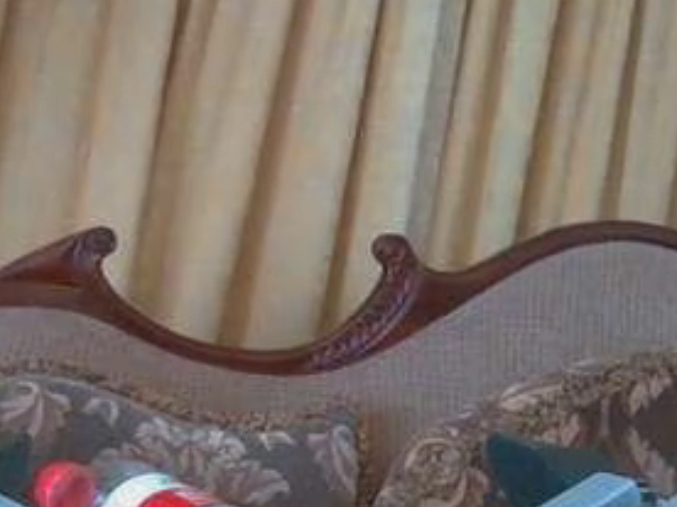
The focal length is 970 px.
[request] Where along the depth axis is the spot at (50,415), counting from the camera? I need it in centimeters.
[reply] about 145.7 cm
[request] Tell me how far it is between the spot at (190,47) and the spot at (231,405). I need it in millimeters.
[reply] about 968 mm
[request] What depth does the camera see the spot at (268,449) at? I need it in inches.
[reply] about 63.2 in
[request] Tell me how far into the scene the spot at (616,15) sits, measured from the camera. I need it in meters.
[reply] about 2.543 m
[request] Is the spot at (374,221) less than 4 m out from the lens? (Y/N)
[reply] Y
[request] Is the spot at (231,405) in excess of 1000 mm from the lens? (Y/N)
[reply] Y
